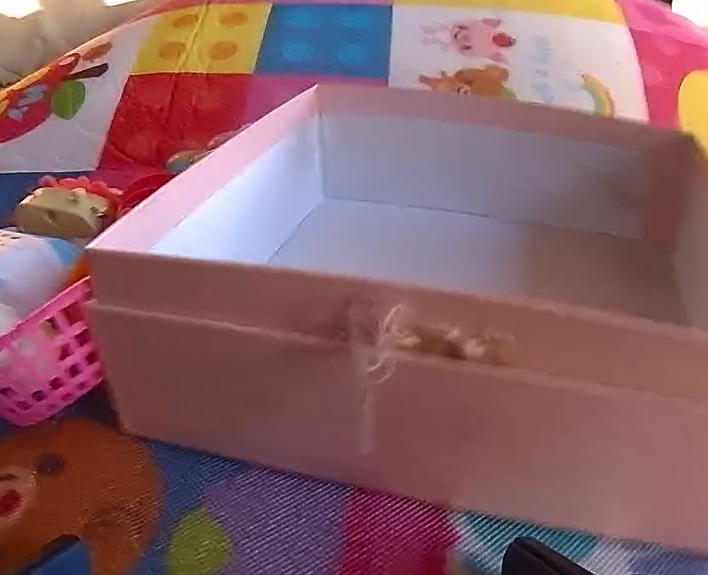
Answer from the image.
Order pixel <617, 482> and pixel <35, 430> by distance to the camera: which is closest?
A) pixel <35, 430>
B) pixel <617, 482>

B) pixel <617, 482>

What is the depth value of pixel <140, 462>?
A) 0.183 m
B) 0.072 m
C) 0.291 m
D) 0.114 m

A) 0.183 m

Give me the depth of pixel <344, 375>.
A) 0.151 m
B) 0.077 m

A) 0.151 m

